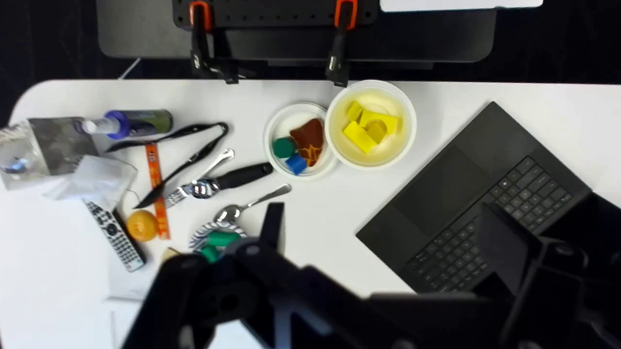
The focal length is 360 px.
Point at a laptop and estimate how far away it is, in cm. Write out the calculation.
Location: (432, 189)
Edges: (404, 280), (543, 145)
Apparent size = sqrt((543 - 404)^2 + (280 - 145)^2) = 194 px
Actual size: about 34.4 cm
Distance = focal length * actual size / apparent size = 360 * 34.4 / 194 = 63.8 cm
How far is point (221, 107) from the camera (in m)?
0.71
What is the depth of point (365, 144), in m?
0.65
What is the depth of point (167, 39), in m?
0.56
